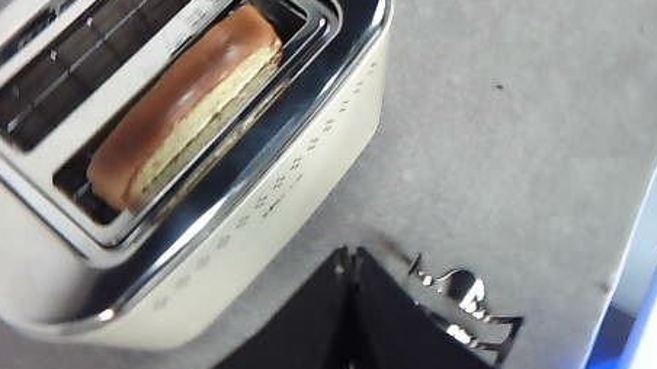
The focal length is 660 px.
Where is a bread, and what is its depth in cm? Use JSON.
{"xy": [186, 121], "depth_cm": 27.9}
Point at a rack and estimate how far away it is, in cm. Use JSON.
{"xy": [462, 301], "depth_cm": 46.3}
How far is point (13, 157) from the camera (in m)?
0.303
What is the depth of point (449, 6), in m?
0.543
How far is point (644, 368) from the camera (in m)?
0.456
